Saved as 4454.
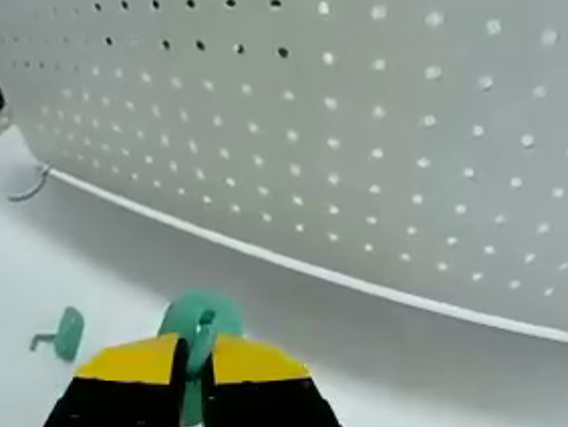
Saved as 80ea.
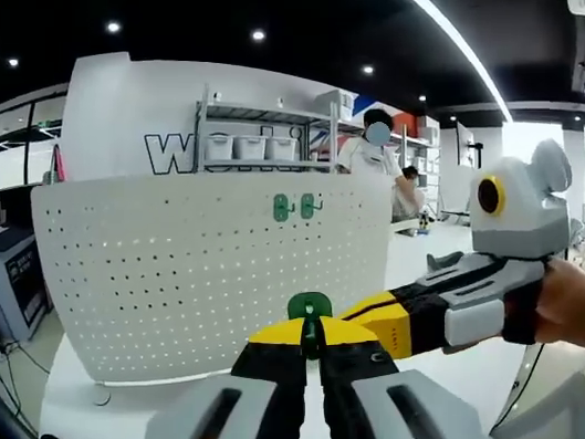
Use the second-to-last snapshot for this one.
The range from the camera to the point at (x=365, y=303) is 305 millimeters.
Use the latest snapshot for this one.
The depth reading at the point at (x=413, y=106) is 4119 millimeters.
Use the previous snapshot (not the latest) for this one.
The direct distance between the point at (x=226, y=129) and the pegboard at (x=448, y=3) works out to 156 millimeters.
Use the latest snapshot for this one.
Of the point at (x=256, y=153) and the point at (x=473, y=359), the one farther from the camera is the point at (x=256, y=153).
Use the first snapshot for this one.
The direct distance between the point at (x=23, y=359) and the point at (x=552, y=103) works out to 378 millimeters.
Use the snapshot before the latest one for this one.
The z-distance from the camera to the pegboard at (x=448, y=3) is 150 millimeters.
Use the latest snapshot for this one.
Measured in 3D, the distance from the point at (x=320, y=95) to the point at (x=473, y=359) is 3294 millimeters.
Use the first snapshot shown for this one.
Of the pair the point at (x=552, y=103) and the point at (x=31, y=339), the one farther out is the point at (x=31, y=339).
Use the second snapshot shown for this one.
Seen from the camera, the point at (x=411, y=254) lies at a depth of 1023 millimeters.
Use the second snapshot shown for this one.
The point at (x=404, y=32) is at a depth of 1919 millimeters.
